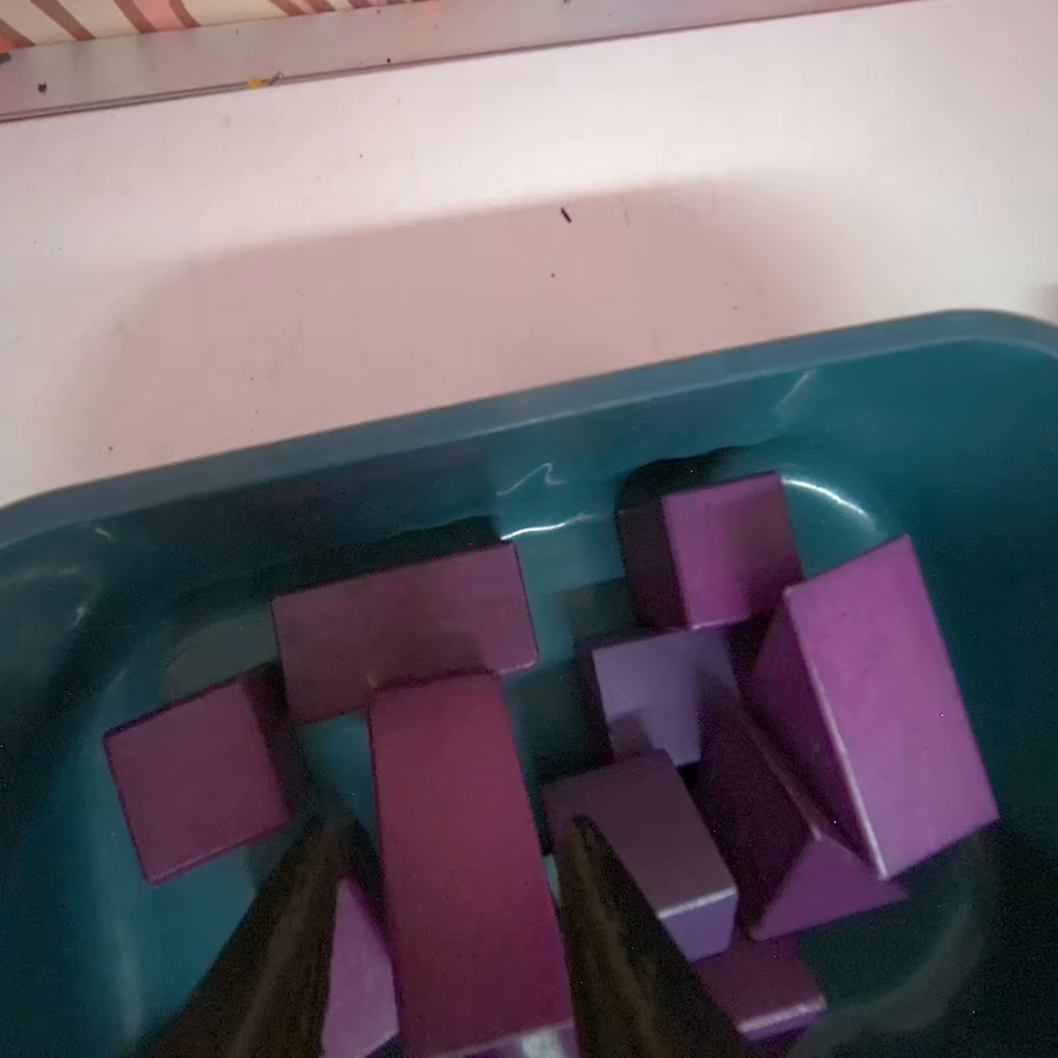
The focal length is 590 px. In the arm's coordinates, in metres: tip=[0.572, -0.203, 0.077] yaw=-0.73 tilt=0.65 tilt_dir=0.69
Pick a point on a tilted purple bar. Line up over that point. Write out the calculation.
Tilted purple bar: at (450, 732)
Where the gripper would land: (436, 821)
Error right in the image: about 0.004 m
Error up in the image: about 0.015 m
Image right, in the arm's axes = (cos(yaw), sin(yaw)) = (cos(-0.73), sin(-0.73)) = (0.745, -0.667)
Image up, in the arm's axes = (-sin(yaw), cos(yaw)) = (0.667, 0.745)
Move = error right * image right + error up * image up = 0.004 * (0.745, -0.667) + 0.015 * (0.667, 0.745) = (0.013, 0.009) m
Target = tip + move = (0.572, -0.203) + (0.013, 0.009) = (0.585, -0.194) m
Length of the move = sqrt(0.013^2 + 0.009^2) = 0.016 m
Lined up before the move (within 0.02 m)? 0.016 < 0.02, so yes
